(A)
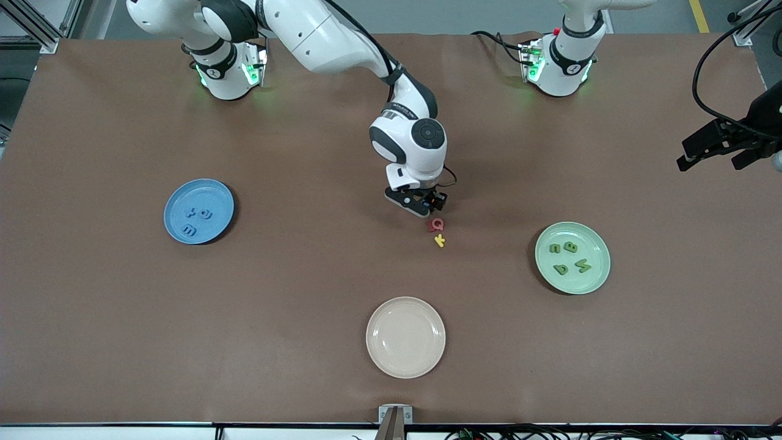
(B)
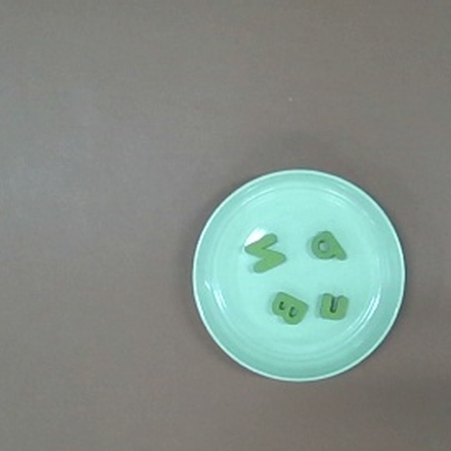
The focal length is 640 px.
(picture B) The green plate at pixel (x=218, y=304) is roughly 20.1 cm across.
